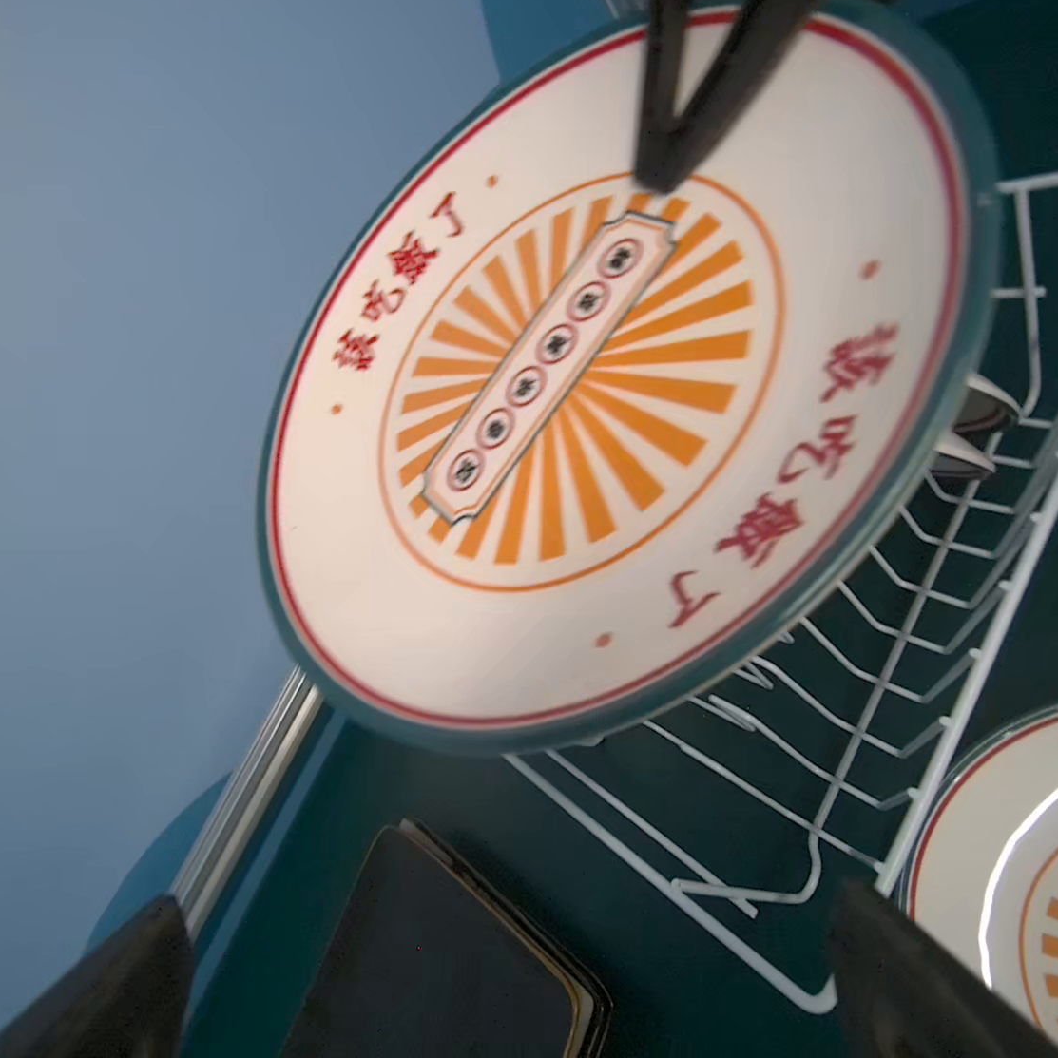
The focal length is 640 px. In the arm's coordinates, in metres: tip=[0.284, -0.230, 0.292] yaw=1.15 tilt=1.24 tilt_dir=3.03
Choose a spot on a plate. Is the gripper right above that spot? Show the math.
Plate: at (618, 402)
Where the gripper would land: (950, 1004)
Offset right in the image ≈ 0.021 m, after correcting for the viewing angle (in raw pixels, the point is left of the landing spot)
Offset up in the image ≈ 0.109 m
Image right, in the arm's axes = (cos(yaw), sin(yaw)) = (cos(1.15), sin(1.15)) = (0.408, 0.913)
Image up, in the arm's axes = (-sin(yaw), cos(yaw)) = (-0.913, 0.408)
Move = offset right × image right + offset up × image up = 0.021 × (0.408, 0.913) + 0.109 × (-0.913, 0.408) = (-0.091, 0.064) m
New position = tip + move = (0.284, -0.230) + (-0.091, 0.064) = (0.193, -0.166) m
Distance to move = √((-0.091)² + 0.064²) = 0.111 m
Lined up (within 0.02 m)? 0.111 ≥ 0.02, so no
